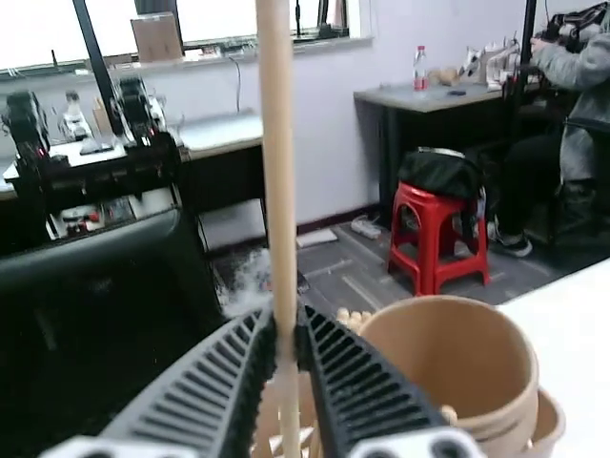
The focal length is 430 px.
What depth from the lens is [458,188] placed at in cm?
147.2

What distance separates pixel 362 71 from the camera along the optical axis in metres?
2.140

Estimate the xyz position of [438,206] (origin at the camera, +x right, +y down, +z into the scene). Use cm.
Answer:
(49.4, -5.8, 148.9)

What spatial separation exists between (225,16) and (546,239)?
166.1cm

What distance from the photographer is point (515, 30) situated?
2442 mm

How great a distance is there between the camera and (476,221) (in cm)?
157.8

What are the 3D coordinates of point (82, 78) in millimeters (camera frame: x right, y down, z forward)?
(-799, -543, 1637)

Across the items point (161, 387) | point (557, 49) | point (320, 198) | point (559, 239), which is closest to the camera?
point (161, 387)

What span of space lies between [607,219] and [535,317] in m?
1.567

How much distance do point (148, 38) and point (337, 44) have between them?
84.7cm

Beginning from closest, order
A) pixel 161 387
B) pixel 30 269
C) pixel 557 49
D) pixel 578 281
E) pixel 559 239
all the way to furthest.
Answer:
pixel 161 387, pixel 30 269, pixel 578 281, pixel 557 49, pixel 559 239

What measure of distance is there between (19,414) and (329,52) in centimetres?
193.2

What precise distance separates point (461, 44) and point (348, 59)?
2.338ft

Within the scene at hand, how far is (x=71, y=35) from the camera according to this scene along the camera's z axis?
5.520ft

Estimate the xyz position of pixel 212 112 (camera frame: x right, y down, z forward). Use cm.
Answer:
(-35.8, -48.0, 187.4)

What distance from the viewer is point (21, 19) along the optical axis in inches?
62.78

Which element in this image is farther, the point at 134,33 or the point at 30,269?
the point at 134,33

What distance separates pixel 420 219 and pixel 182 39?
1254 millimetres

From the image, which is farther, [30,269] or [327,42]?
[327,42]

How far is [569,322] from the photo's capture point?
390mm

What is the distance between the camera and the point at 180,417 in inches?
3.26

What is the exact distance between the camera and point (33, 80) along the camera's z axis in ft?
5.161

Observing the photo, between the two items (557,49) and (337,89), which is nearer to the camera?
(557,49)
